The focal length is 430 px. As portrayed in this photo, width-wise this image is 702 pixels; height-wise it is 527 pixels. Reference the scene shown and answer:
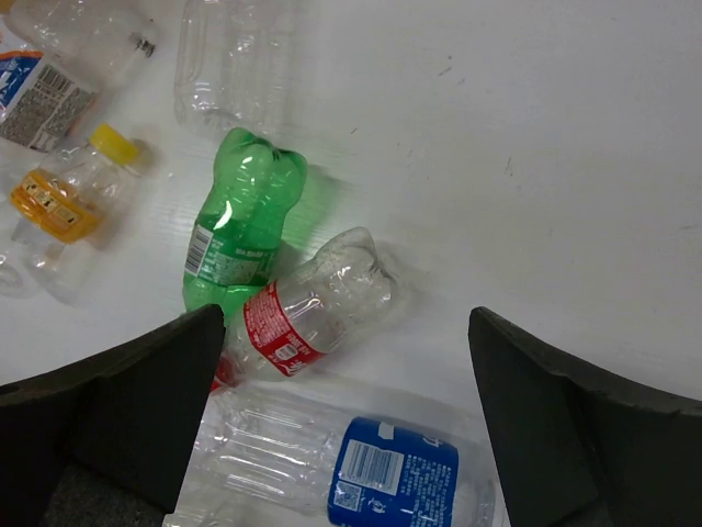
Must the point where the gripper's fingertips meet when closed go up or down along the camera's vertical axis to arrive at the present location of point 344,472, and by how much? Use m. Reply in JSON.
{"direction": "down", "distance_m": 0.102}

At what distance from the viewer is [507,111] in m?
0.309

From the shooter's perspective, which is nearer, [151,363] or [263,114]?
[151,363]

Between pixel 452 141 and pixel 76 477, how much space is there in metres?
0.294

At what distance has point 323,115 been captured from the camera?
0.332m

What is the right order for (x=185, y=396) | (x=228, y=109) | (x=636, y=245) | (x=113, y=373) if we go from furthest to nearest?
(x=228, y=109) > (x=636, y=245) > (x=185, y=396) > (x=113, y=373)

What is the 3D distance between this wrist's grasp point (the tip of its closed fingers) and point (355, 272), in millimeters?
112

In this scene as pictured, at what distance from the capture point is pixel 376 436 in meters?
0.258

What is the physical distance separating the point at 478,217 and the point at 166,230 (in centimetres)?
24.3

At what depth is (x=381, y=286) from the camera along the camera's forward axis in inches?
10.27

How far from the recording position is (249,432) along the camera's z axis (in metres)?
0.316

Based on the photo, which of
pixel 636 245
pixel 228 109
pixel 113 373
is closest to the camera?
pixel 113 373

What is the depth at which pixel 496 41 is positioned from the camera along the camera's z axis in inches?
12.41

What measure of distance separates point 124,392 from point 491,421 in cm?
9.5

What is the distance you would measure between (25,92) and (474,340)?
0.367 metres

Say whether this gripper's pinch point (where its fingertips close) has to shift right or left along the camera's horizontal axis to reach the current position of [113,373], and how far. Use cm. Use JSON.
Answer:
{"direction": "left", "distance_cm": 4.4}

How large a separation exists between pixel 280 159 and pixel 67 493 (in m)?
0.227

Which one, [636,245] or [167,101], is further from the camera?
[167,101]

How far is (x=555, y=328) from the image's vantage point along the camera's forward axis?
0.290 m

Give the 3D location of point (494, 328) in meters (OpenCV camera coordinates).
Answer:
(0.038, 0.019, 0.122)

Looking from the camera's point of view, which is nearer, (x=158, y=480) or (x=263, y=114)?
(x=158, y=480)

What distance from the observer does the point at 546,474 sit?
8.7cm

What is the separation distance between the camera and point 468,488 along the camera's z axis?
11.21 inches

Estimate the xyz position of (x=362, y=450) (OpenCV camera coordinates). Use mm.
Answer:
(1, 111, 250)

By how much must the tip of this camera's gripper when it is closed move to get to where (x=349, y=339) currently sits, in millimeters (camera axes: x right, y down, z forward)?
(-2, 38, 162)

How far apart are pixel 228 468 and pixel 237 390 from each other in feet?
0.189

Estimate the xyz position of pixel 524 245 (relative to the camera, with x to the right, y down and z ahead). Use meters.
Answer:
(0.114, -0.010, 0.298)
